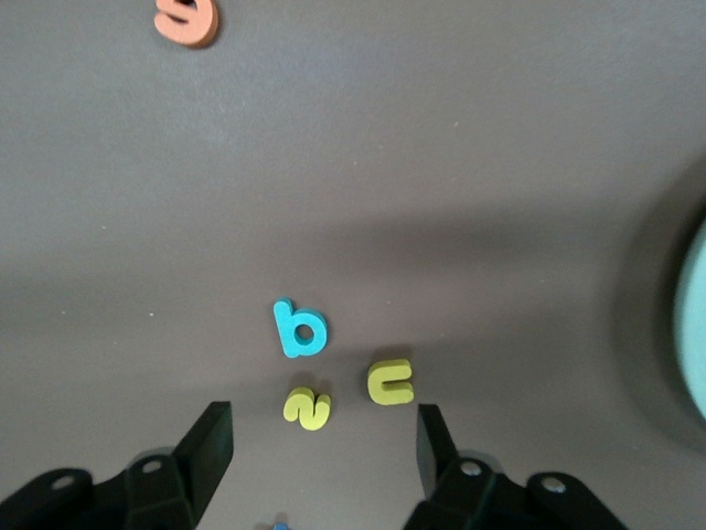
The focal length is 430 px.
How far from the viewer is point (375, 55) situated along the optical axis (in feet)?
0.66

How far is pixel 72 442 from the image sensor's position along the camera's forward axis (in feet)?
0.82

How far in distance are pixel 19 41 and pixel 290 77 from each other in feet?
0.42

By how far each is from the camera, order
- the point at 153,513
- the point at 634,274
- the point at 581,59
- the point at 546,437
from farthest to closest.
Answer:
the point at 546,437 → the point at 634,274 → the point at 581,59 → the point at 153,513

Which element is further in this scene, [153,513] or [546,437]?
[546,437]

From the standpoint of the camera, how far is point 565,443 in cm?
24.6

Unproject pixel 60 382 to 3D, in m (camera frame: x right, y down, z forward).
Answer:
(-0.168, 0.066, 0.240)

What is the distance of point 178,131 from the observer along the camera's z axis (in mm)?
209

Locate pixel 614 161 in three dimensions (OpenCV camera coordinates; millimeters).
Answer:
(128, -52, 209)

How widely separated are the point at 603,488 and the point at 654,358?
0.284 ft

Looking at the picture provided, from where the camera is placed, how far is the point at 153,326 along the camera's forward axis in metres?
0.23

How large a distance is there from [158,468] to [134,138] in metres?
0.16

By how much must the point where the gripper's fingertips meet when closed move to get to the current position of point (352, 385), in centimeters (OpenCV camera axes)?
(0.9, 0.7, 7.6)

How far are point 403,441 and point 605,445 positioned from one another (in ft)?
0.39

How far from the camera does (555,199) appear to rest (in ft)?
0.70

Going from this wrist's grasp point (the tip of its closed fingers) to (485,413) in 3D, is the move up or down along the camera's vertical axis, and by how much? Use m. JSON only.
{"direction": "down", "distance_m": 0.024}

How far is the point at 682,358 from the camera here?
203 mm

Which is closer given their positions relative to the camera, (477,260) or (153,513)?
(153,513)

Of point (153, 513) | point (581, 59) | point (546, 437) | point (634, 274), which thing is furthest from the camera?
point (546, 437)

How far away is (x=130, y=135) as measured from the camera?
8.23 inches

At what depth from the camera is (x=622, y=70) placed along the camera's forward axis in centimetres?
20.0

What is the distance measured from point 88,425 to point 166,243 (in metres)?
0.12

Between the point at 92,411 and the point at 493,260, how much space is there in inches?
9.51

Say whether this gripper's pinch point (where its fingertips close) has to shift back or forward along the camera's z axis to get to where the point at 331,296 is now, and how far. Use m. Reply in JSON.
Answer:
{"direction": "forward", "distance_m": 0.064}

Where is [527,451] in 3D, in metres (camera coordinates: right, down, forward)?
(0.101, 0.108, 0.248)

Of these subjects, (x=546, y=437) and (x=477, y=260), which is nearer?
(x=477, y=260)

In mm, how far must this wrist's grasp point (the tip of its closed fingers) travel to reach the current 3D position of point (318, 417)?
75
